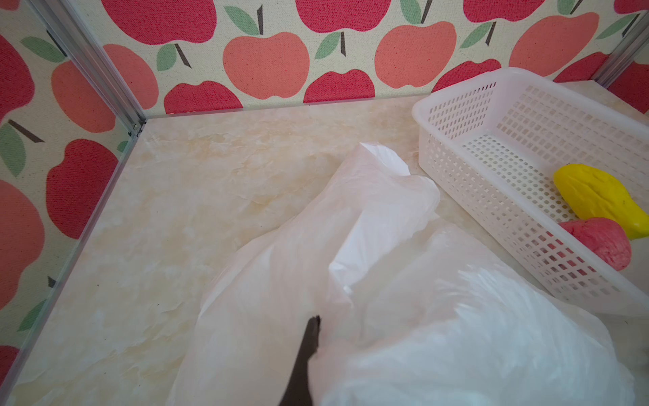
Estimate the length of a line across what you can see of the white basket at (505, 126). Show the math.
Actual size ~ 26.4 cm
Edge pixels: (510, 253), (585, 97)
Size in pixels = sqrt((585 - 510)**2 + (253 - 97)**2) = 173 px
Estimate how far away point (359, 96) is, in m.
0.587
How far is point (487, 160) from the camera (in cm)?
42.9
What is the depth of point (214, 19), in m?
0.437
